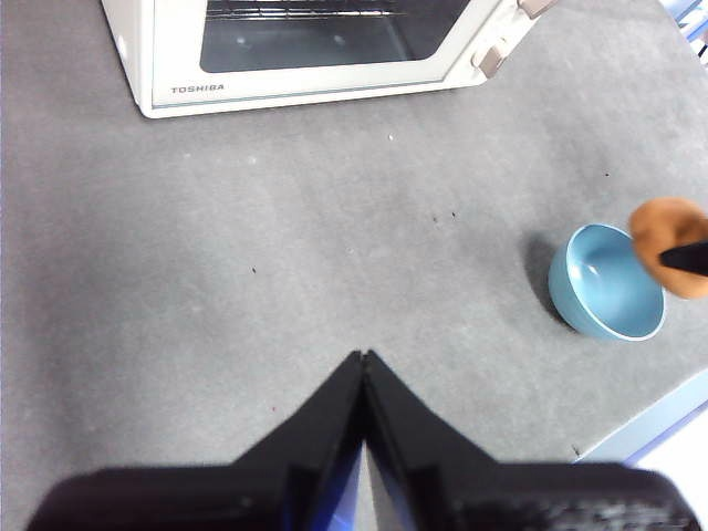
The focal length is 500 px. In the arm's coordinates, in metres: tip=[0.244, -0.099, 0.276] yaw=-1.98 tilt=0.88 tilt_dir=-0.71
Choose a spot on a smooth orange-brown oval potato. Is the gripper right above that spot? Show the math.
Smooth orange-brown oval potato: pixel (665, 224)
Going straight down, the gripper lands at: (234, 474)
Error right in the image ~ 0.290 m
Error up in the image ~ 0.175 m
Image right, in the arm's axes = (cos(yaw), sin(yaw)) = (cos(-1.98), sin(-1.98)) = (-0.398, -0.917)
Image up, in the arm's axes = (-sin(yaw), cos(yaw)) = (0.917, -0.398)
Move = error right * image right + error up * image up = 0.290 * (-0.398, -0.917) + 0.175 * (0.917, -0.398) = (0.045, -0.336) m
Target = tip + move = (0.244, -0.099) + (0.045, -0.336) = (0.289, -0.435) m
Distance to move = sqrt(0.045**2 + (-0.336)**2) = 0.339 m
Lined up (within 0.02 m)? 0.339 >= 0.02, so no
